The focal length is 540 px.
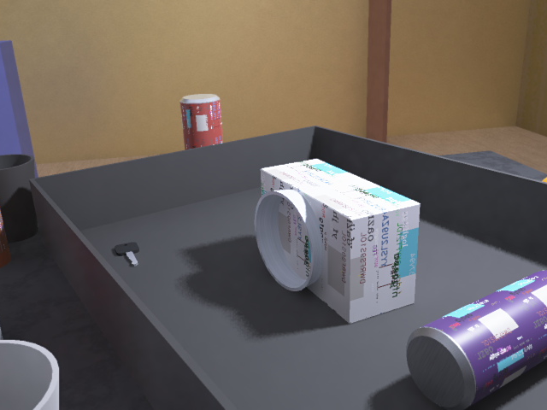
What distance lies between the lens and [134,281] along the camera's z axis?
1.695 ft

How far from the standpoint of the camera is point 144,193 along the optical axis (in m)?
0.675

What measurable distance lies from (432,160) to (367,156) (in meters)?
0.108

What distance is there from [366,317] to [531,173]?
47.8 centimetres

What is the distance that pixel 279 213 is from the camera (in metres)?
0.517

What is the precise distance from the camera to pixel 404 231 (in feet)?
1.415

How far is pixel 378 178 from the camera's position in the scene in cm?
70.9

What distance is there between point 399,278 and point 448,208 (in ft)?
0.689

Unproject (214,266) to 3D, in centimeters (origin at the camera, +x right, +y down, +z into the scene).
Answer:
(-5.8, 6.1, 54.1)

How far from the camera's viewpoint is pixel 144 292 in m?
0.496

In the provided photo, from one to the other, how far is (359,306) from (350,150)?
0.346m

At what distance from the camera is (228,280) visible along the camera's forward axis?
0.512 metres

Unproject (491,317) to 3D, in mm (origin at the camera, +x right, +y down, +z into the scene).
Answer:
(137, 70, 343)

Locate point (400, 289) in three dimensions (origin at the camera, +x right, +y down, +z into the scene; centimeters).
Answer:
(10.4, 6.9, 44.9)

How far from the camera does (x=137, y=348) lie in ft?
1.169

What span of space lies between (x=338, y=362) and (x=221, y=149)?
0.396 meters

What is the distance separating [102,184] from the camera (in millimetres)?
642

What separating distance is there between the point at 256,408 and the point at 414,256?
0.182 meters
